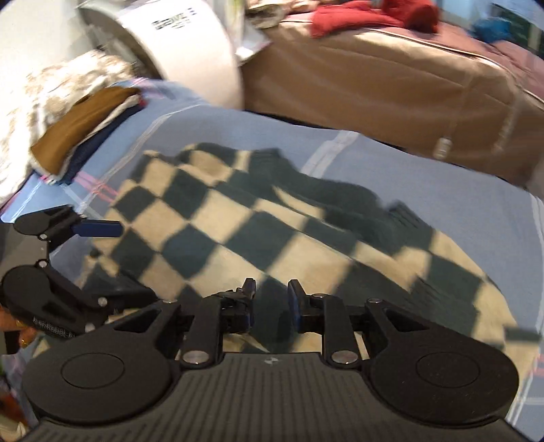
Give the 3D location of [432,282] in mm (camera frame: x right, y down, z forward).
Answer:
(119, 48, 152)

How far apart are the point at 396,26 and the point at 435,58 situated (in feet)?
0.582

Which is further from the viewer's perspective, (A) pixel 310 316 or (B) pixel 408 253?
(B) pixel 408 253

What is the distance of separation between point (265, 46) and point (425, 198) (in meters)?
0.839

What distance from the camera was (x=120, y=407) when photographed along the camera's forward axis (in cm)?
3.2

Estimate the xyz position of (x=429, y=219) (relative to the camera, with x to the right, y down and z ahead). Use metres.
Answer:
(0.146, 0.001, 0.197)

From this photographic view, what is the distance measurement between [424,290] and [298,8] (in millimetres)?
983

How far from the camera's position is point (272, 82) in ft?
2.959

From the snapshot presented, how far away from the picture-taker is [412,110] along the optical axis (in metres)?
0.681

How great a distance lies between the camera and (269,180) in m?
0.239

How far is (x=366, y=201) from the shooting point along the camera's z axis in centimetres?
19.6

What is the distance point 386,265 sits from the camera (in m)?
0.166

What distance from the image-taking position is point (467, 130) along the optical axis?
23.71 inches

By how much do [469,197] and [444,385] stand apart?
0.808ft

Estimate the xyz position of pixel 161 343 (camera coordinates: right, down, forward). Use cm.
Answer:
(-3.2, 3.6, 6.1)

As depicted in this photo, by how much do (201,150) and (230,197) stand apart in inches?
3.55

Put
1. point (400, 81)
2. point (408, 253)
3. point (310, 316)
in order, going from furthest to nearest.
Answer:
point (400, 81), point (408, 253), point (310, 316)

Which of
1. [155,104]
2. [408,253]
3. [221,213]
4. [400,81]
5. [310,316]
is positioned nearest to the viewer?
[310,316]

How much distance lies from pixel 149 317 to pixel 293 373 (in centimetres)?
5.3

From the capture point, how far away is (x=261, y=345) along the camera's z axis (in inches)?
6.20

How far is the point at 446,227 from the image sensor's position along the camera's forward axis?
0.188 m

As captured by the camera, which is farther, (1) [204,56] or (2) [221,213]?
(1) [204,56]

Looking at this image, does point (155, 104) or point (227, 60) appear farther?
point (227, 60)
